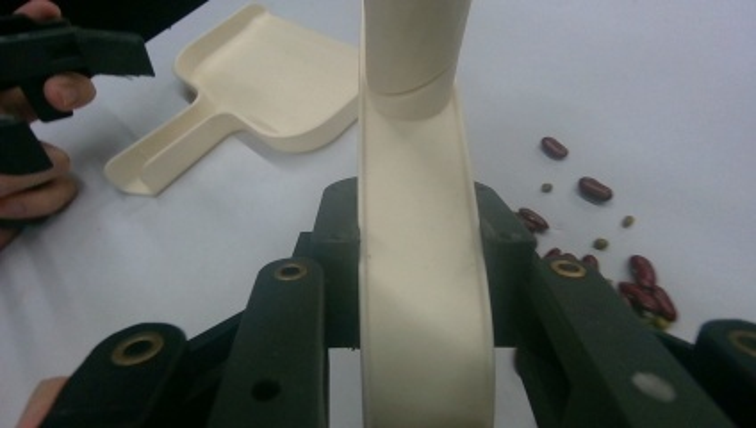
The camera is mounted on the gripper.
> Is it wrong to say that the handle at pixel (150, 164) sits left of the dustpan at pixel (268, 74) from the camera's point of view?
No
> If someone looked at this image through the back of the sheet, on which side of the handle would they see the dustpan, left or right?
Left
